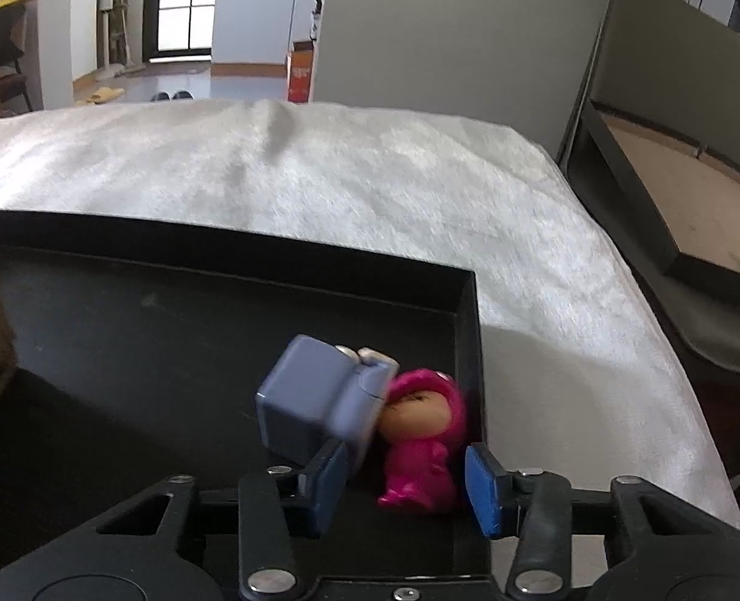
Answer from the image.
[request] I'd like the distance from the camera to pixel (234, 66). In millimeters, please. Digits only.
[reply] 2371
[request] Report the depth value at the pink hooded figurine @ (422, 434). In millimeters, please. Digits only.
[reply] 167
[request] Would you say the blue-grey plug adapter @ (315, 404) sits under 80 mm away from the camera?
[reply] no
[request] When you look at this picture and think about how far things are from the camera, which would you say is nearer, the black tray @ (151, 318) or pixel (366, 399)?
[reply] pixel (366, 399)
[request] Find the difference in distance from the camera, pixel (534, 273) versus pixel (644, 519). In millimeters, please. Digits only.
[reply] 256
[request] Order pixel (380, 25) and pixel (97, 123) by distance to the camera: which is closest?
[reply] pixel (97, 123)
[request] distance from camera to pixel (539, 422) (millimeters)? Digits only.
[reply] 214
